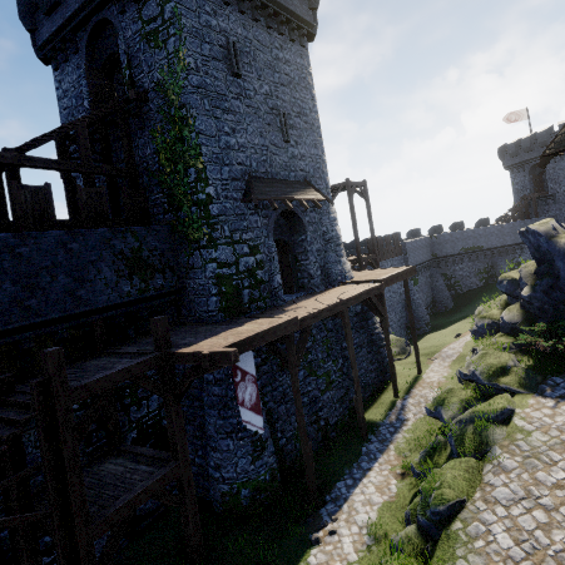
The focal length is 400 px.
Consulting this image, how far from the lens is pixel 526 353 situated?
16.1 meters

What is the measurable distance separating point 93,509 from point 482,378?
12751mm

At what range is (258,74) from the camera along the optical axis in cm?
1773

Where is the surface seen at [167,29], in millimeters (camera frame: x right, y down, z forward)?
(-4412, -9661, 14423)

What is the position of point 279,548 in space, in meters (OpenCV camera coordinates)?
(-0.09, 7.44, 12.06)

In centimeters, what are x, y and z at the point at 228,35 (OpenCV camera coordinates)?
(-233, -1059, 1626)

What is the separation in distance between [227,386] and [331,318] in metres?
7.94

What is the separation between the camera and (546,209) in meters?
49.7

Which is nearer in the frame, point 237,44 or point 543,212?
point 237,44

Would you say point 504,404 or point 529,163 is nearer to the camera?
point 504,404

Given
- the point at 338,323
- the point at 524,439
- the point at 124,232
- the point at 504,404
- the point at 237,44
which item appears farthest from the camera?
the point at 338,323

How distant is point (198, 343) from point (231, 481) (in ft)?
16.8

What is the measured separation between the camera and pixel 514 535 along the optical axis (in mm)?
9022

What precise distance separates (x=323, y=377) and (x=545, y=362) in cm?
854

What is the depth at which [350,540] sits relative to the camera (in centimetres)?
1173

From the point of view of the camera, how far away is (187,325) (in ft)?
50.9

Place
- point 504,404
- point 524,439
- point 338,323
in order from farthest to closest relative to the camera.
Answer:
point 338,323, point 504,404, point 524,439

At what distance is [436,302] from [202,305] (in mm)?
36523

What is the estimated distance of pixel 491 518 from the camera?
9531mm

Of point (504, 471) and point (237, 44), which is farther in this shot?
point (237, 44)

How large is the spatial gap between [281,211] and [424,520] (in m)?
12.6

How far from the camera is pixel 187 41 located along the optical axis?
47.2 ft

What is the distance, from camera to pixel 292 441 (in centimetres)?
1591
